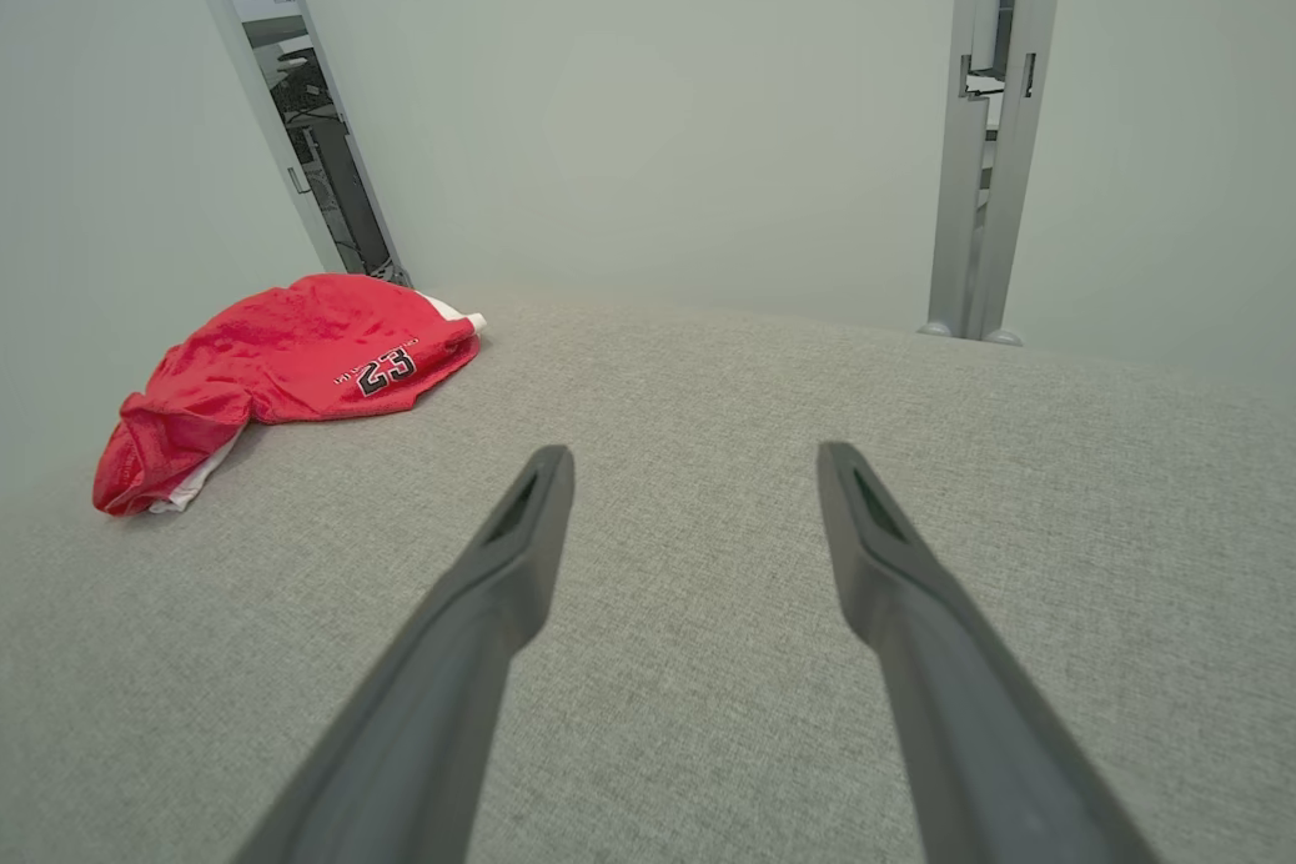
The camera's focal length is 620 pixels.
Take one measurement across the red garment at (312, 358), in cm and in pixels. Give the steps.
Real size ≈ 23.6 cm
Edges: (112, 436), (437, 310)
Size in the image = √((437 − 112)² + (436 − 310)²) = 349 px
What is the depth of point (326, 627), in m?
0.26
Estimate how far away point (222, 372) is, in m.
0.42
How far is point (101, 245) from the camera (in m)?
0.71
